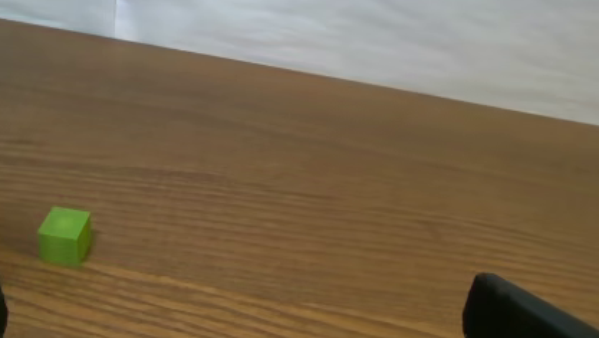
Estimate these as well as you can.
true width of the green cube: 31 millimetres
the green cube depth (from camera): 311 millimetres
